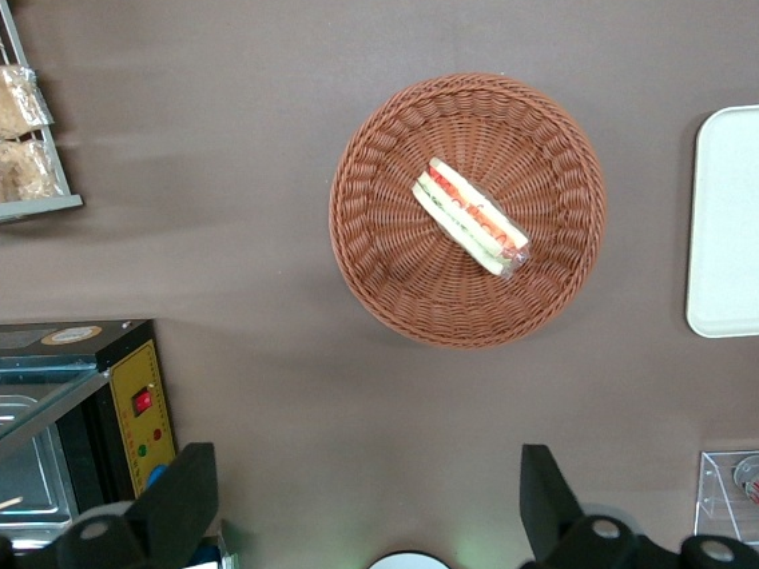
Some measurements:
Does the basket stretch wider than 38 centimetres? (Y/N) N.
